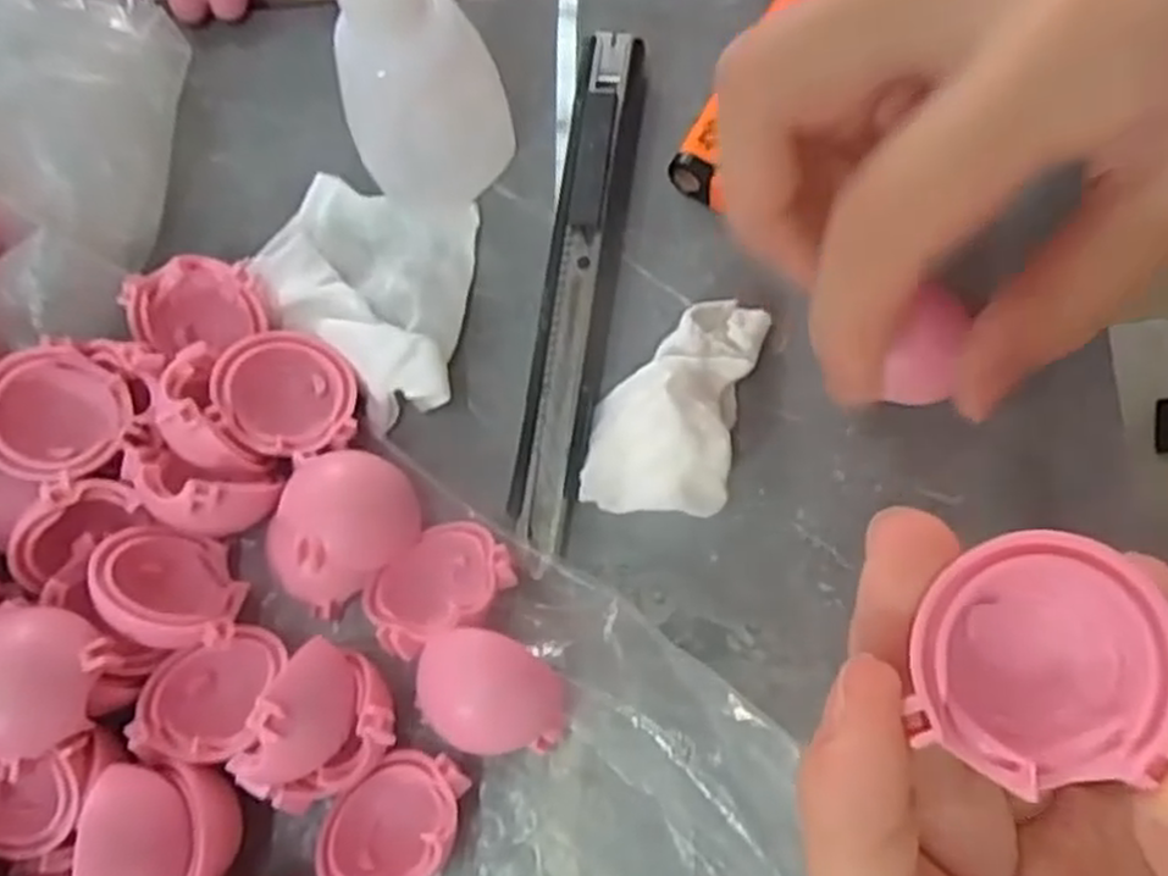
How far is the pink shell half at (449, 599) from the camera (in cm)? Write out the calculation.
Edges: (380, 644), (495, 534)
Actual size across the line of sight: about 3.3 cm
Apparent size = sqrt((495 - 380)^2 + (644 - 534)^2) = 159 px
Focal length: about 900 px
Distance = focal length * actual size / apparent size = 900 * 3.3 / 159 = 18.7 cm
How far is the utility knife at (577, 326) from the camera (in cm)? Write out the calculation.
Edges: (621, 32), (536, 549)
Actual size across the line of sight: about 12.3 cm
Apparent size = sqrt((621 - 536)^2 + (549 - 32)^2) = 524 px
Distance = focal length * actual size / apparent size = 900 * 12.3 / 524 = 21.1 cm
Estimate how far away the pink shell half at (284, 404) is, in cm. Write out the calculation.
Edges: (209, 395), (359, 395)
Actual size across the line of sight: about 3.4 cm
Apparent size = 359 - 209 = 150 px
Distance = focal length * actual size / apparent size = 900 * 3.4 / 150 = 20.4 cm
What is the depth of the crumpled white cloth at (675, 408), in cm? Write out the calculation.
Edges: (700, 302), (648, 512)
Actual size across the line of sight: about 4.8 cm
Apparent size = sqrt((700 - 648)^2 + (512 - 302)^2) = 216 px
Distance = focal length * actual size / apparent size = 900 * 4.8 / 216 = 20.0 cm
